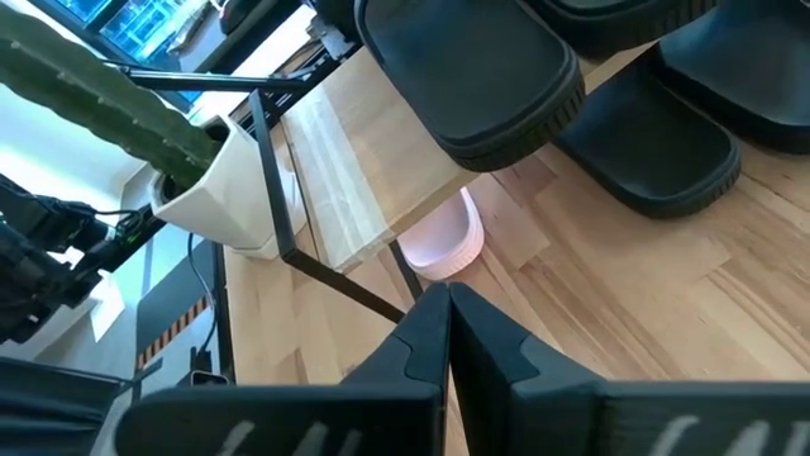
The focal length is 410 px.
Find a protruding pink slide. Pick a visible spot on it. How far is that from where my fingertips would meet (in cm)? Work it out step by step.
Where the fingertips would meet: at (451, 299), depth ≈ 10.9 cm
Protruding pink slide: at (443, 241), depth ≈ 39.6 cm
Forward = object depth - fingertip depth = 39.6 - 10.9 = 28.7 cm
Right of the fingertips ≈ 2.0 cm
Down from the fingertips ≈ -0.7 cm
Total distance = √(forward² + right² + down²) = √(28.7² + 2.0² + (-0.7)²) = 28.8 cm
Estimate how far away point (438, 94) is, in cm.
23.2
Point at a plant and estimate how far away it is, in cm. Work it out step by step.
Position in the image: (52, 70)
Edge pixels: (80, 124), (114, 69)
Span in pixels = √((114 - 80)² + (124 - 69)²) = 65 px
Real span ≈ 6.1 cm
Depth = focal length · real span / span in pixels = 410 · 6.1 / 65 = 38.5 cm
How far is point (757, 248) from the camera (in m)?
0.263
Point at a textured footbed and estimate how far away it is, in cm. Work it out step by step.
Position in the image: (648, 146)
Edge pixels: (610, 192), (691, 110)
Span in pixels = √((691 - 610)² + (192 - 110)²) = 115 px
Real span ≈ 8.2 cm
Depth = focal length · real span / span in pixels = 410 · 8.2 / 115 = 29.2 cm
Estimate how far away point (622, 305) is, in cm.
28.9
